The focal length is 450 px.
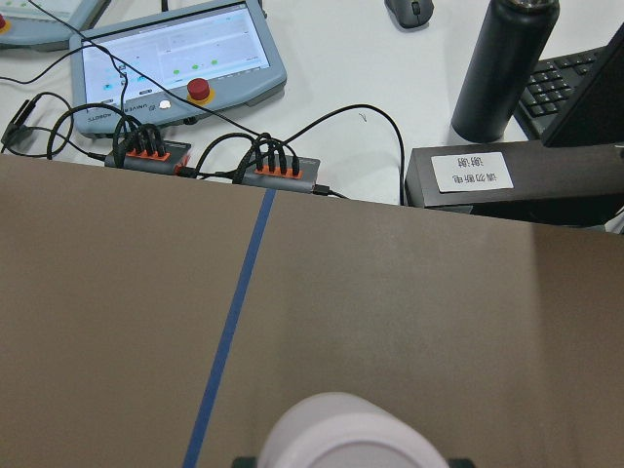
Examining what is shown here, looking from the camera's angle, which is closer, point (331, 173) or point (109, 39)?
point (331, 173)

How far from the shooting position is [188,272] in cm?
40.9

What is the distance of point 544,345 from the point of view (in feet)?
1.198

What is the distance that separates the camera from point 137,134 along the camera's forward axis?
555 mm

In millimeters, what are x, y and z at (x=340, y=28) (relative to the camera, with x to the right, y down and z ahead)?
(45, -330, 729)

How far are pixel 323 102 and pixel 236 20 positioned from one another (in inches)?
7.88

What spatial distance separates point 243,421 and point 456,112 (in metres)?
0.464

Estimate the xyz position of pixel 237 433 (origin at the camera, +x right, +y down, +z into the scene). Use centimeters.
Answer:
(-5.7, 15.2, 34.1)

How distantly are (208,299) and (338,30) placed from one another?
526 mm

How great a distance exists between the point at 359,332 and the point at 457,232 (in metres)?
0.135

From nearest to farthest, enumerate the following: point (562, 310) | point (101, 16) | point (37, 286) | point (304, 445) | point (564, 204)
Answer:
point (304, 445) → point (562, 310) → point (37, 286) → point (564, 204) → point (101, 16)

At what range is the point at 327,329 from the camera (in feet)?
1.241

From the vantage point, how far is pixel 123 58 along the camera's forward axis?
67.0 centimetres

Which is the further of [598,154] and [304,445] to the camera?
[598,154]

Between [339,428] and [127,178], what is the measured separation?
386 mm

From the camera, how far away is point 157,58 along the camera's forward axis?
0.666 metres

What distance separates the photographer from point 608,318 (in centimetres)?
37.5

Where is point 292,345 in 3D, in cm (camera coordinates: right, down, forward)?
(-1.7, 9.4, 37.3)

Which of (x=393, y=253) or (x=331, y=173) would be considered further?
(x=331, y=173)

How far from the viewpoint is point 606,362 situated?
1.171 ft

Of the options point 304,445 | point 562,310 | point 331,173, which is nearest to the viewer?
point 304,445

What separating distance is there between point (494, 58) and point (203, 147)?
1.235 ft

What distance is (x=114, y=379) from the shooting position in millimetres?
364
